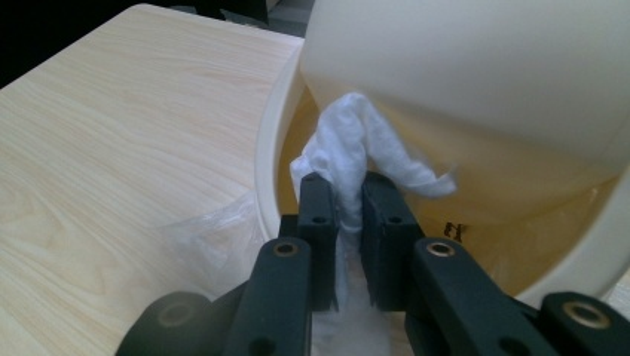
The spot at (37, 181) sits 13.0in from the camera.
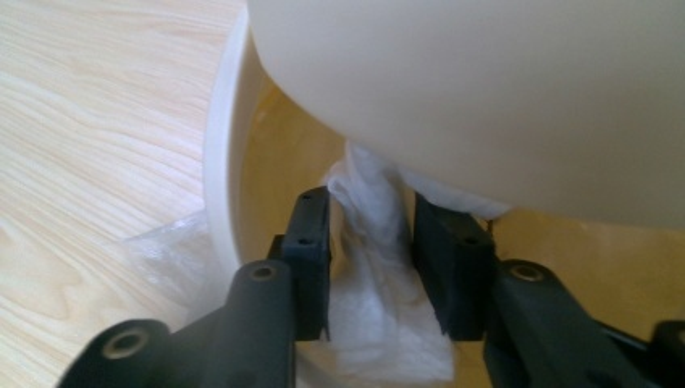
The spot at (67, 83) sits 13.0in from the camera.
